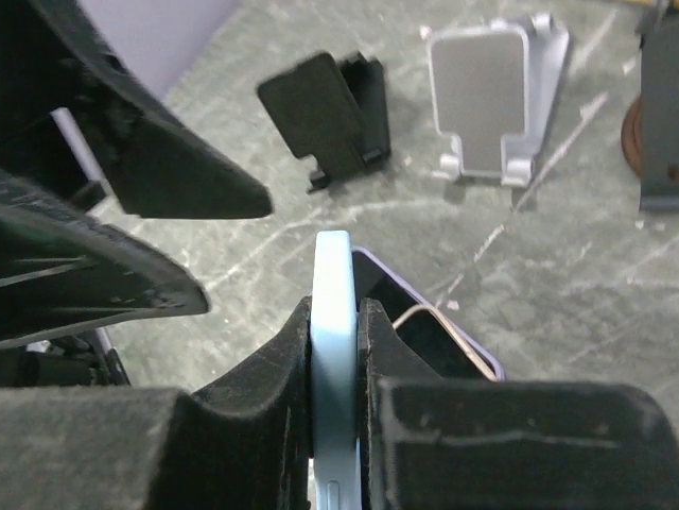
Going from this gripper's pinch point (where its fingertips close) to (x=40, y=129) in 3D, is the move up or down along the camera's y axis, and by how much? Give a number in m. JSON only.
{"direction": "up", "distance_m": 0.067}

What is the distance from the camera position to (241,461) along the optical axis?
52 millimetres

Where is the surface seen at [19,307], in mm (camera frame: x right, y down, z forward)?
(-108, 18, 161)

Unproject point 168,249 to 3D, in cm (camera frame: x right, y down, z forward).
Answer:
(-18.3, -0.6, 50.1)

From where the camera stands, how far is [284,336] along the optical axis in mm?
108

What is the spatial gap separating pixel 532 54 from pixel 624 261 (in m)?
0.17

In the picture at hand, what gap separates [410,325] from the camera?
293mm

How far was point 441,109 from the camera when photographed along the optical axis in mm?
311

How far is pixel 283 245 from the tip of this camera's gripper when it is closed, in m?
0.27

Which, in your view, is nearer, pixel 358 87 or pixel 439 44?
pixel 439 44

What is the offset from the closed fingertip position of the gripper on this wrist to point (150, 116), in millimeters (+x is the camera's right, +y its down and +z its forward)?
(-74, -71, 29)

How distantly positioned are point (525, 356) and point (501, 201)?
107 millimetres

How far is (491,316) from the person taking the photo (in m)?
0.29

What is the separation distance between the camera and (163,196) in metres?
0.20

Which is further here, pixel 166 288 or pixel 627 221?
pixel 627 221

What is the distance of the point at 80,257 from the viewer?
0.15 metres

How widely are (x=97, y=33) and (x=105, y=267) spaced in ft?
0.32

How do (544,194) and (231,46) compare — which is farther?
(231,46)

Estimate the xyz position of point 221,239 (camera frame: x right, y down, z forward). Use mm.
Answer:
(-116, -15, 460)

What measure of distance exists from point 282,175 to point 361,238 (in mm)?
123

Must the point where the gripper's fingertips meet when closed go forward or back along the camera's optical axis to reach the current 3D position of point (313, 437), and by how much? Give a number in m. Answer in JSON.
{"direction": "back", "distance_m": 0.041}

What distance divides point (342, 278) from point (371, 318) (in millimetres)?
20

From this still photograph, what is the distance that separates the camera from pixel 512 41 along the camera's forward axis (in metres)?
0.26

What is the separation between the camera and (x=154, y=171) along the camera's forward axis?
19.3 cm

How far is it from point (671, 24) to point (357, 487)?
0.24 m

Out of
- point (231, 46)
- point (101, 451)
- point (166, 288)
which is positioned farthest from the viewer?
point (231, 46)

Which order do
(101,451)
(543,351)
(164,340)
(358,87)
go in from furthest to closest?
1. (164,340)
2. (358,87)
3. (543,351)
4. (101,451)
